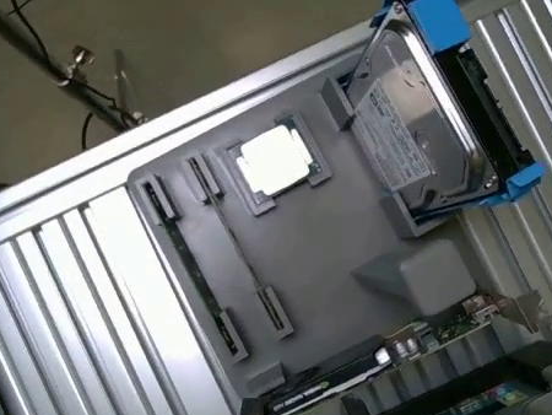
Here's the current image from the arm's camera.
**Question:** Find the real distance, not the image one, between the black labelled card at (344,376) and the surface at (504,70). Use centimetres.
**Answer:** 27.5 cm.

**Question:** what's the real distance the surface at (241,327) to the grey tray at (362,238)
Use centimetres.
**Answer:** 11.2 cm.

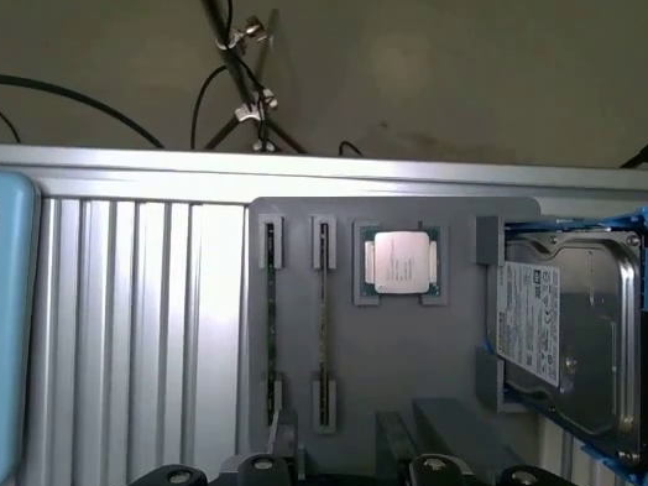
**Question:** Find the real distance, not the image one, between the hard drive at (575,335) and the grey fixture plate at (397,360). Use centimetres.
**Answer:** 13.4 cm.

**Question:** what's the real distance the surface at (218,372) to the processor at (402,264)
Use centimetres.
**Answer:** 15.3 cm.

